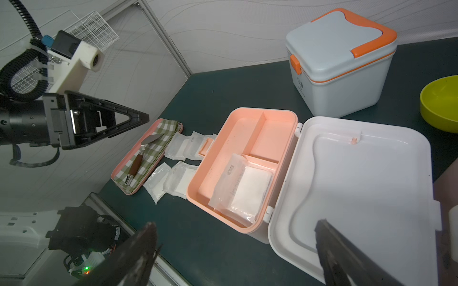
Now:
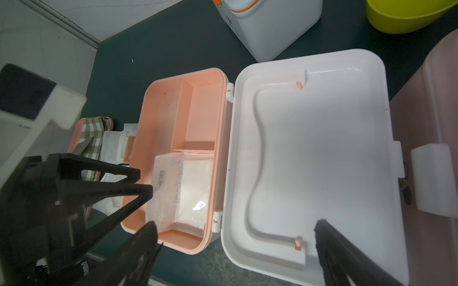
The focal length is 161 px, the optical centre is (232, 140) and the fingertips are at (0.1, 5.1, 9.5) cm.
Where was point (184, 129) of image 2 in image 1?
[252, 145]
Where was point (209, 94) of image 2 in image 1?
[278, 127]
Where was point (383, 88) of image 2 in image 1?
[428, 160]
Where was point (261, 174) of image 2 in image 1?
[309, 196]
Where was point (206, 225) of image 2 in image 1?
[259, 214]
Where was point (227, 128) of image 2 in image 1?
[290, 154]
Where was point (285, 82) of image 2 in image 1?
[343, 135]
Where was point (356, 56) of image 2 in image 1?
[407, 132]
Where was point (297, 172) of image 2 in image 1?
[341, 203]
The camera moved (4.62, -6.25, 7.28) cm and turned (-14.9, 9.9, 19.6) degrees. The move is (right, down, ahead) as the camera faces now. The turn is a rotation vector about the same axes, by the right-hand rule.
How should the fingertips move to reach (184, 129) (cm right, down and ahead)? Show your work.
Match in image 1: (252, 145)
Lens distortion: small
Corrected for the turn = (252, 145) rotated by (14.9, -9.9, -19.6) degrees = (218, 101)
Parallax in x = 218 - 184 = 34 px
Pixels from centre = 218 - 232 = -14 px
Depth = (focal length · move right - pixels from centre · move ahead) / parallax = (161 · 4.62 - (-14) · 7.28) / 34 = (743.82 - (-101.92)) / 34 = 845.74 / 34 = 24.9 cm
Right of the camera = (x - centre x) · depth / focal length = (184 - 232) · 24.9 / 161 = -7.4 cm
Down from the camera = (y - centre y) · depth / focal length = (129 - 140) · 24.9 / 161 = -1.7 cm
Offset = (right, down, depth) - fingertips = (-7.4, -1.7, 24.9) - (0.1, 5.1, 9.5) = (-7.5, -6.8, 15.4) cm
Between the fingers? no
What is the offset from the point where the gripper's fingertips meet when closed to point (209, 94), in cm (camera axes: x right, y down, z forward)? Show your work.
Match in image 1: (278, 127)
Lens distortion: small
Corrected for the turn = (278, 127) rotated by (14.9, -9.9, -19.6) degrees = (237, 74)
Parallax in x = 237 - 209 = 28 px
Pixels from centre = 237 - 232 = 5 px
Depth = (focal length · move right - pixels from centre · move ahead) / parallax = (161 · 4.62 - 5 · 7.28) / 28 = (743.82 - 36.4) / 28 = 707.42 / 28 = 25.3 cm
Right of the camera ≈ -3.8 cm
Down from the camera ≈ -6.7 cm
Offset = (right, down, depth) - fingertips = (-3.8, -6.7, 25.3) - (0.1, 5.1, 9.5) = (-3.9, -11.8, 15.8) cm
Between the fingers? no
